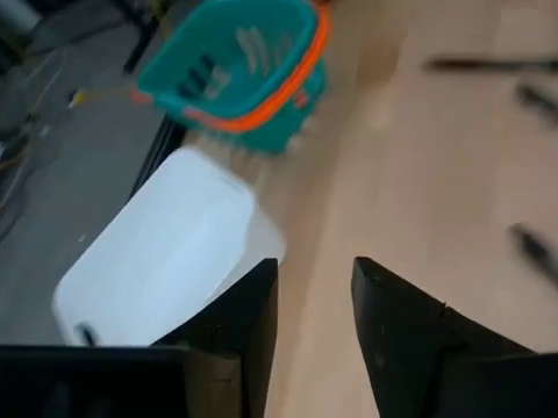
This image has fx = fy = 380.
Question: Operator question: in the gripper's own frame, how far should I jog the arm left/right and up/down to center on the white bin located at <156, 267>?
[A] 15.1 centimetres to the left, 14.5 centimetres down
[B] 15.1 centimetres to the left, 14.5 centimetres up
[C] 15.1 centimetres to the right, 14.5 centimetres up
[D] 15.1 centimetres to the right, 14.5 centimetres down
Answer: A

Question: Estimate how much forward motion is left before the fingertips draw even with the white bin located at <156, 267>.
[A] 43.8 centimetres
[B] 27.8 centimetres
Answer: B

